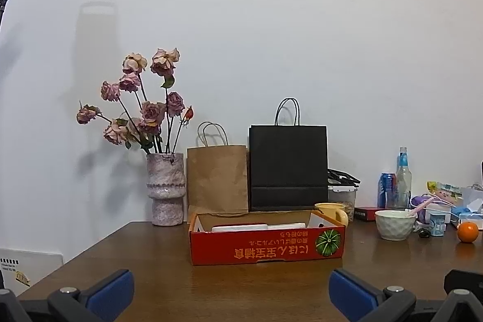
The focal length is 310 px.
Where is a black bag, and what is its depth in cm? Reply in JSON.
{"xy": [288, 168], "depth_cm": 97.7}
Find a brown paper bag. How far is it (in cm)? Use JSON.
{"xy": [217, 179], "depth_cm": 103.1}
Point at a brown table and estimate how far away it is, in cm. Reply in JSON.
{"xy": [234, 300], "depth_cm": 45.4}
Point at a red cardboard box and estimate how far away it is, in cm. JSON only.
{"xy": [266, 248], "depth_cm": 61.2}
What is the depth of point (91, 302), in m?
0.099
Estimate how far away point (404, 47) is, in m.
1.013
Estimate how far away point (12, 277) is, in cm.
114.9
